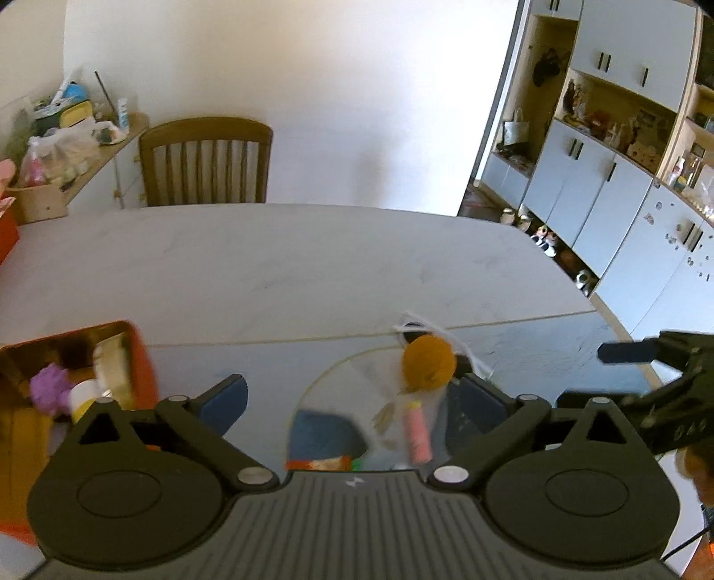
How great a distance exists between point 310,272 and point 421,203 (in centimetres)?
109.5

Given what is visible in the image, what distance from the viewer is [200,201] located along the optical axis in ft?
3.553

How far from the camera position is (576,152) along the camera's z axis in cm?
184.6

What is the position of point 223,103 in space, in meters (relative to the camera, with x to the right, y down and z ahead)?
(-0.434, -0.649, 0.929)

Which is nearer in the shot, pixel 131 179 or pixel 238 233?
pixel 238 233

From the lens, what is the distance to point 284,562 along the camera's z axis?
0.038 metres

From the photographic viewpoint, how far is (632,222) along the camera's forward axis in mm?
1496

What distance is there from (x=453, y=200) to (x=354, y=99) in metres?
0.658

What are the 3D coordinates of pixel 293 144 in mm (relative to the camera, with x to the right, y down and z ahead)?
(-213, -544, 1100)

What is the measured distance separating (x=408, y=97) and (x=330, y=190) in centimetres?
47.9

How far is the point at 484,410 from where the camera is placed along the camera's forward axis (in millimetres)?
106

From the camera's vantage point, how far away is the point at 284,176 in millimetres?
1176

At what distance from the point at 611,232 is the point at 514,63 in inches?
69.80

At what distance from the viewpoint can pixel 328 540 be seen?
1.71 inches

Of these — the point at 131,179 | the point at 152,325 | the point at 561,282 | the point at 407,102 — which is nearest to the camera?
the point at 152,325

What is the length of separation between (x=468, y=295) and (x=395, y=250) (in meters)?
0.134

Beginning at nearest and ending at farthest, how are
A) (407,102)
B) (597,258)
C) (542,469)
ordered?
(542,469), (407,102), (597,258)

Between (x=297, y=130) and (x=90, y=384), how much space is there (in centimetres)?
108.5

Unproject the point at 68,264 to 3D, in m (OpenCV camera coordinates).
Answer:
(-0.434, -0.048, 0.370)

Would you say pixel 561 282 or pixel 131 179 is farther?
pixel 131 179

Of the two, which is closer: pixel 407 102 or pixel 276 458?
pixel 276 458

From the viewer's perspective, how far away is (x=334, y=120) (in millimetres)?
1072

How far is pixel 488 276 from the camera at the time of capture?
0.510 m
